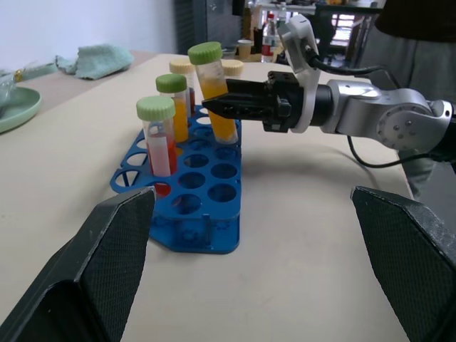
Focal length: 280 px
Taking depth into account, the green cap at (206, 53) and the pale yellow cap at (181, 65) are 112 mm apart.
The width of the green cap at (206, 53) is 31 mm.
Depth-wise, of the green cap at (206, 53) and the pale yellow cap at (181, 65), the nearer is the green cap.
